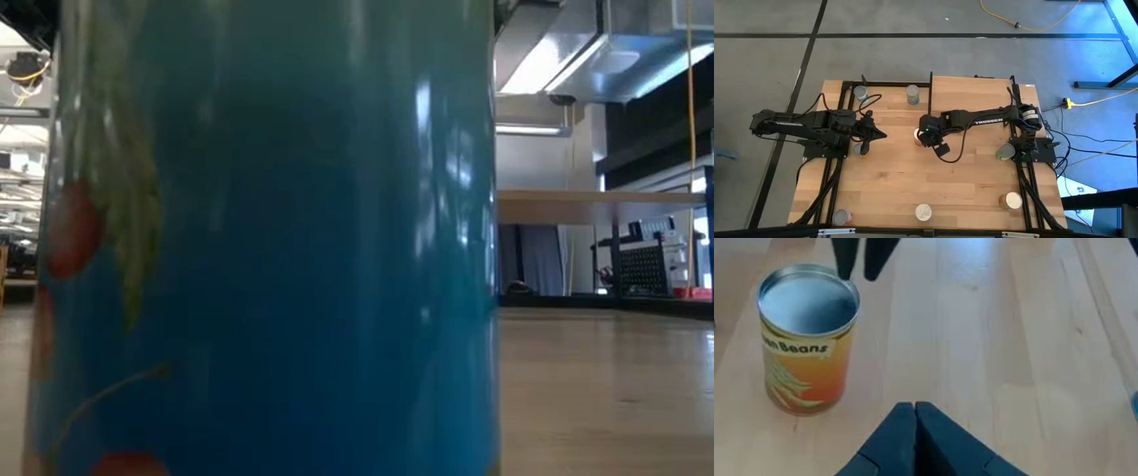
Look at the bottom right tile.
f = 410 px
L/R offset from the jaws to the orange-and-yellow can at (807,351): 54 mm left
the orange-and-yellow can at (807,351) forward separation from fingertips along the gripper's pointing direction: 155 mm
